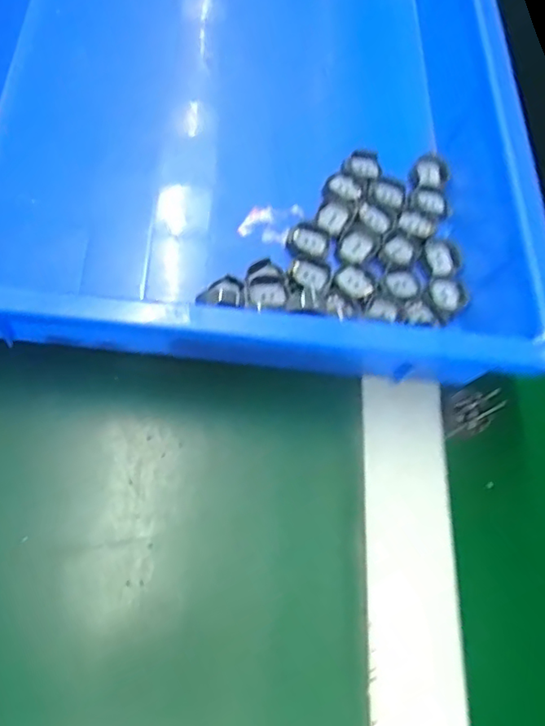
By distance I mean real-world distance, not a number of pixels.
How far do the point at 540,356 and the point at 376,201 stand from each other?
0.530 feet

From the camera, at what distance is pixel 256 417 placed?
367 mm

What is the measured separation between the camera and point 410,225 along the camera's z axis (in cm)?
42.1

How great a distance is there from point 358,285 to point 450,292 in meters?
0.062

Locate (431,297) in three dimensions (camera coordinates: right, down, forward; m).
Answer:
(0.098, -0.042, 0.399)

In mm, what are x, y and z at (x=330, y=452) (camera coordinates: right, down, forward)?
(31, 54, 356)

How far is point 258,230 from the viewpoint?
1.306 feet

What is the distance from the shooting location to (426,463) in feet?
1.213

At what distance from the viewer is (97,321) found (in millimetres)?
280

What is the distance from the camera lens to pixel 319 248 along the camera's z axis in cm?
39.3

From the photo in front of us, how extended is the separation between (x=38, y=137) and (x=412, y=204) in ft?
0.887

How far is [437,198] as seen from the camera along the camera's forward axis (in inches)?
17.17

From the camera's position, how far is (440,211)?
0.432 meters

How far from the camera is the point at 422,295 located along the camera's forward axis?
0.397m

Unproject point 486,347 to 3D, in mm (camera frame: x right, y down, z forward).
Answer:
(104, -7, 315)

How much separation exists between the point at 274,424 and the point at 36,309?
0.162 metres
